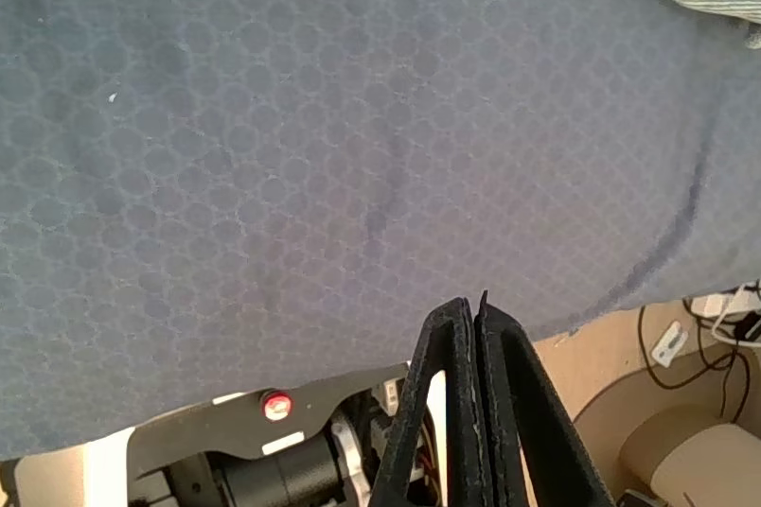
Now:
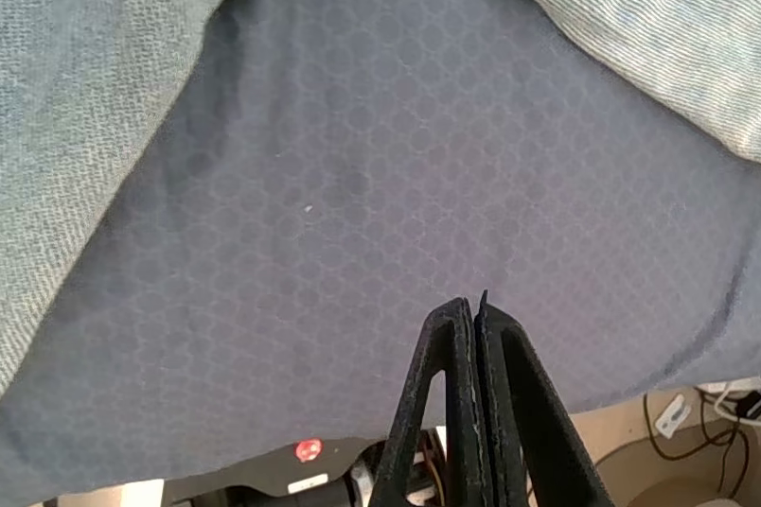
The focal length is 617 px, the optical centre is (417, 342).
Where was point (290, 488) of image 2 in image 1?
[265, 450]
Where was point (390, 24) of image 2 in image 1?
out of view
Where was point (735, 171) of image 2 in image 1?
[686, 29]
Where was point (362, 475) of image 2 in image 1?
[343, 430]
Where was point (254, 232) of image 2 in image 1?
[33, 130]
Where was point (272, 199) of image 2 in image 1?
[48, 82]
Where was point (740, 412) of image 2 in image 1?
[739, 335]
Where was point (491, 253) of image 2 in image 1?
[380, 147]
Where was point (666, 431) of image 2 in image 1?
[664, 360]
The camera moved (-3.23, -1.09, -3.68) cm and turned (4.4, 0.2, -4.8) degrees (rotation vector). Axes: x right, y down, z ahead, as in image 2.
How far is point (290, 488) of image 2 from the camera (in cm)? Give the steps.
Match in image 1: (265, 450)
Lens distortion: small
Without the rotation = (265, 450) rotated by (-4.4, -0.2, 4.8) degrees = (250, 486)
Parallax in x = 250 - 290 = -40 px
Pixels from centre = 250 - 417 = -167 px
Depth = (focal length * move right - pixels from centre * move ahead) / parallax = (617 * (-3.23) - (-167) * (-3.68)) / (-40) = (-1992.91 - 614.56) / (-40) = -2607.47 / (-40) = 65.2 cm
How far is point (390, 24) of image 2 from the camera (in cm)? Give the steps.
Match in image 1: out of view, so can't triangulate
Estimated depth ≈ 16.0 cm
